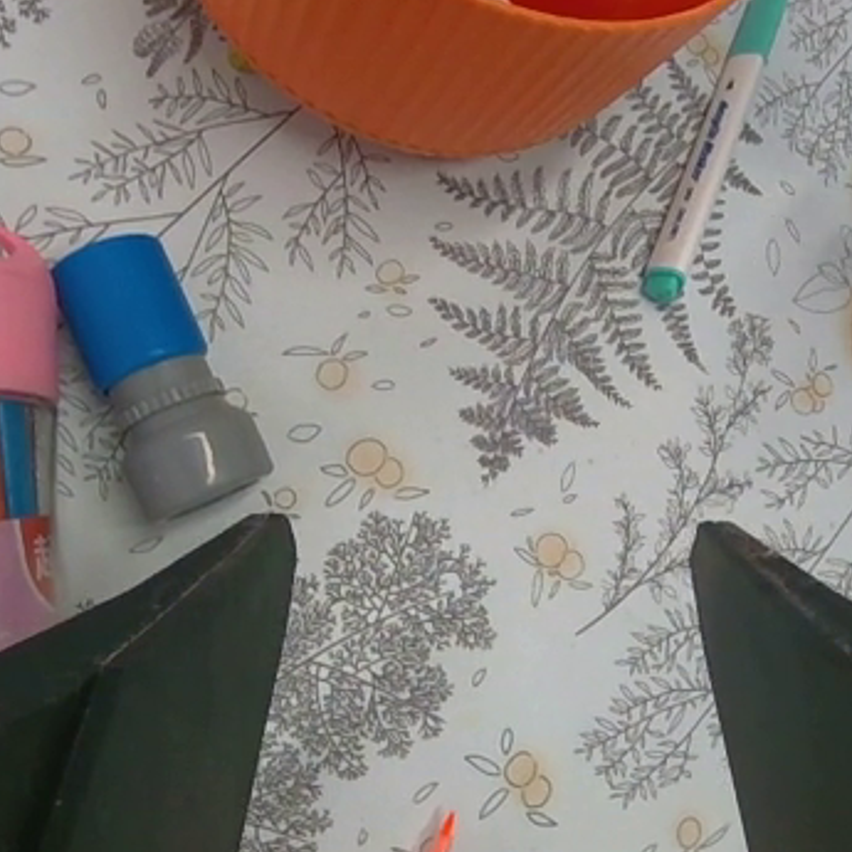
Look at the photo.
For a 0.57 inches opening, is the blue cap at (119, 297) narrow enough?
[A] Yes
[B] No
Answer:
B
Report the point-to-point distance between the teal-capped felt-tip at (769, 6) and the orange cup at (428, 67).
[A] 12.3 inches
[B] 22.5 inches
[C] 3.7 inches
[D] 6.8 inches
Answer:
D
